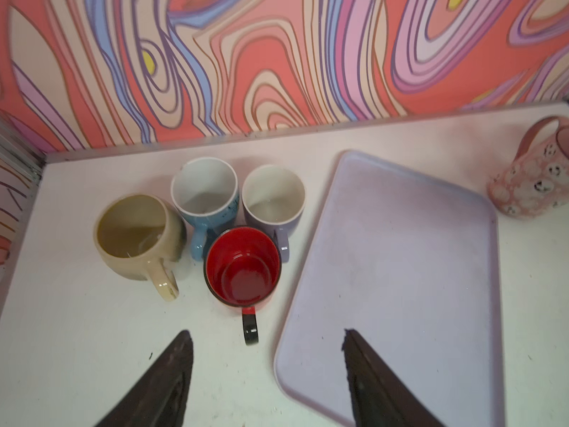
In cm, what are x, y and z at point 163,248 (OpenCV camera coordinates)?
(-14.2, 3.8, 27.0)

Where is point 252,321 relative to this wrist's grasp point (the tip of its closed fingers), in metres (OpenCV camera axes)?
(-0.027, 0.057, 0.157)

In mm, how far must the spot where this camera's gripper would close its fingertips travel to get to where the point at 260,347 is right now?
243

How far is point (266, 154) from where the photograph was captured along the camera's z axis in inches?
17.76

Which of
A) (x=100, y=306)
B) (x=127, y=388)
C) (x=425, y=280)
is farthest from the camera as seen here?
(x=425, y=280)

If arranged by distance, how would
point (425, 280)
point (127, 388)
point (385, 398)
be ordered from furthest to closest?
point (425, 280), point (127, 388), point (385, 398)

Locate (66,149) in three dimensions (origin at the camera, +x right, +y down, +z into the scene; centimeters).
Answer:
(-42.3, -11.5, 43.0)

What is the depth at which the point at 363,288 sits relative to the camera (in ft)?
1.16

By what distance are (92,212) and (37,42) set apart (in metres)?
0.23

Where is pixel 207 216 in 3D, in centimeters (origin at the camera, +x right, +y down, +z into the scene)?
(-8.9, 0.3, 27.0)

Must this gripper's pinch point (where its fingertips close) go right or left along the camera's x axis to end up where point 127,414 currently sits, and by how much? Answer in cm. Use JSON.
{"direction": "left", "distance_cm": 3.2}

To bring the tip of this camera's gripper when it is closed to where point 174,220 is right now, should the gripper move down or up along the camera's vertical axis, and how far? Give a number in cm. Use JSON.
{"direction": "up", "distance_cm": 4.1}

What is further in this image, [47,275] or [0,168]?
[0,168]

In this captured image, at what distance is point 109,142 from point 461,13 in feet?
2.15

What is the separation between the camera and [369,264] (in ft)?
1.22

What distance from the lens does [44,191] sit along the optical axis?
0.38m

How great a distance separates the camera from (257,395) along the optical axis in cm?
28.7

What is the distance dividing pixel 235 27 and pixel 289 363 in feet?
1.44

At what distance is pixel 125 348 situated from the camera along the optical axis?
0.960 feet

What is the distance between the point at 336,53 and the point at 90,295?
517 mm

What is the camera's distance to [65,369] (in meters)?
0.28

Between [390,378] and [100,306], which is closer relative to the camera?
[390,378]

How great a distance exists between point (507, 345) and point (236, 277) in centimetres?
37.2

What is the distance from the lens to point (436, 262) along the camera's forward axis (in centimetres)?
38.3

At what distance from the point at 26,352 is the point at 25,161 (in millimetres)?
312

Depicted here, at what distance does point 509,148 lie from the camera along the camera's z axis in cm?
51.3

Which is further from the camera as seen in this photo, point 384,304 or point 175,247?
point 384,304
